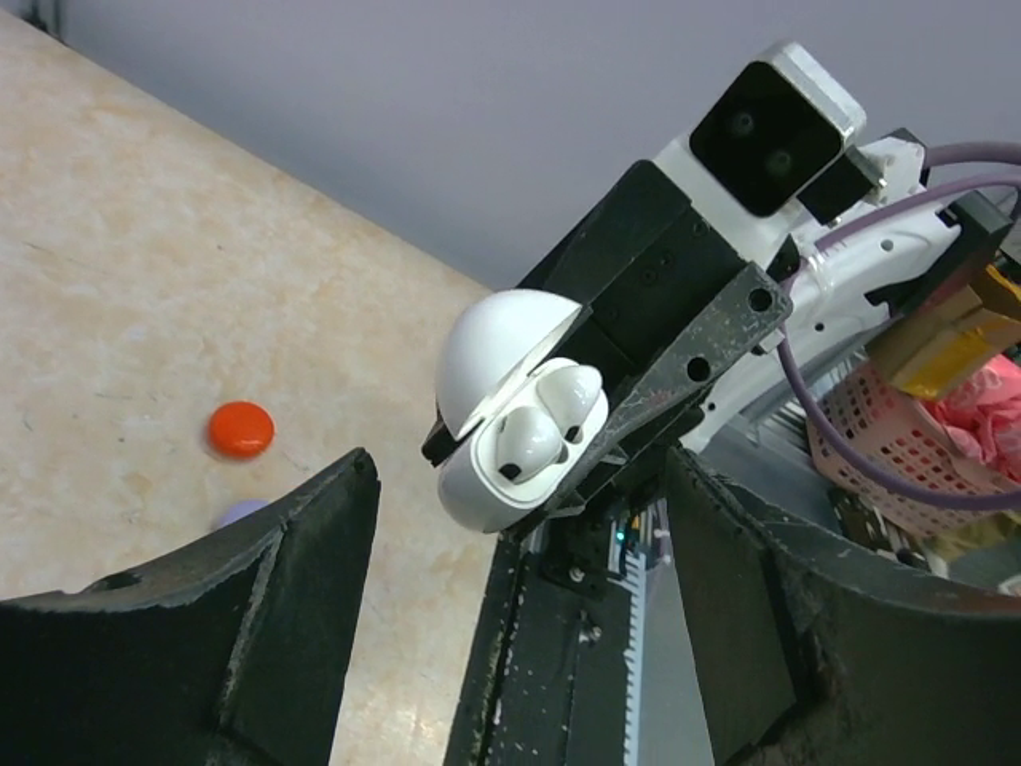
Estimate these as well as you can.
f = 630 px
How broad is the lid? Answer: Approximately 1.9 centimetres.
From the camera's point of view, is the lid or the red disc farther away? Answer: The red disc.
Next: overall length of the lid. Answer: Approximately 3.4 centimetres.
